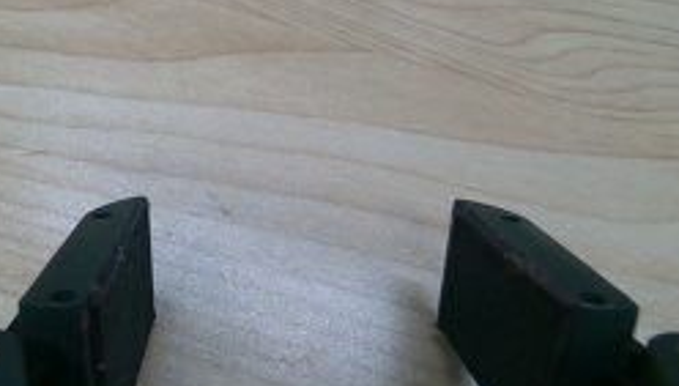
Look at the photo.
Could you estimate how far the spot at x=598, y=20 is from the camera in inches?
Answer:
~6.4 inches
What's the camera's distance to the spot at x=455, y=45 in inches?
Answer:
~5.9 inches
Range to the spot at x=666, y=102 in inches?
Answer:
~5.9 inches
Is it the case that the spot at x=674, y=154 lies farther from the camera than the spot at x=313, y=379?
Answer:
yep
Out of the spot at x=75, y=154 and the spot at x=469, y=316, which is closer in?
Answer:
the spot at x=469, y=316
